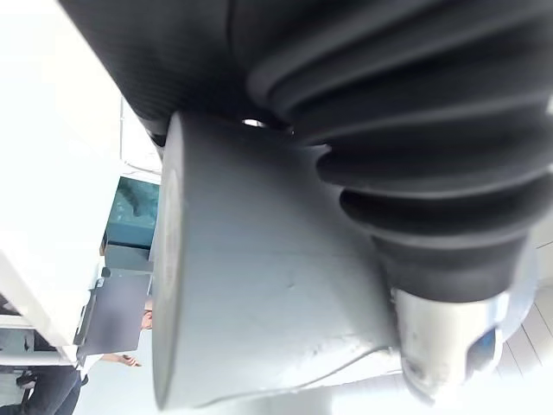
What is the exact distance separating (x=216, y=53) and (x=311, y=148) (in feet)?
0.119

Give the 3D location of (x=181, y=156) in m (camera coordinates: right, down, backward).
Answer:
(-0.028, -0.016, -0.072)

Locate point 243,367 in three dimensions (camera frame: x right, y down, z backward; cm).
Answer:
(-1.1, 3.9, -6.7)

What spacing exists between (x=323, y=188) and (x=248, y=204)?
0.024 meters

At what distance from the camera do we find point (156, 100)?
7.7cm

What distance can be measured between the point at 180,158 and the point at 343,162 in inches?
1.74

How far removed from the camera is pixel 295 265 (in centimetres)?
7.3

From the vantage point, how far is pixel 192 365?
63 mm

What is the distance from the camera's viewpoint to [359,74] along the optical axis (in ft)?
0.172

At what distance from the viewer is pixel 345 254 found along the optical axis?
7.9 centimetres

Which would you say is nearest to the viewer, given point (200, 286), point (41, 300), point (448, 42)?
point (448, 42)

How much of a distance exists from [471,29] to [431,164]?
0.022 m

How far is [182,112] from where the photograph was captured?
7.7 cm

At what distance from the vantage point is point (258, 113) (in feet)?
0.270

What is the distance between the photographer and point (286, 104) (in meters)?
0.065

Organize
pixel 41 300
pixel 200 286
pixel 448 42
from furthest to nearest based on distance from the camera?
pixel 41 300, pixel 200 286, pixel 448 42

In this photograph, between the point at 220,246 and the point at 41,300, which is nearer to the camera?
the point at 220,246

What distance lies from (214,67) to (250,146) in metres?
0.022

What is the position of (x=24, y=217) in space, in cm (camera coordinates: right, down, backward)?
(-31.6, 0.4, -31.5)

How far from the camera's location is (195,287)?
2.54 inches

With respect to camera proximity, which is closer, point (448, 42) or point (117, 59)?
point (448, 42)

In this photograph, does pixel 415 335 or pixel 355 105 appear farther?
pixel 415 335

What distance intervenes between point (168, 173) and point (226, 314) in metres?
0.049
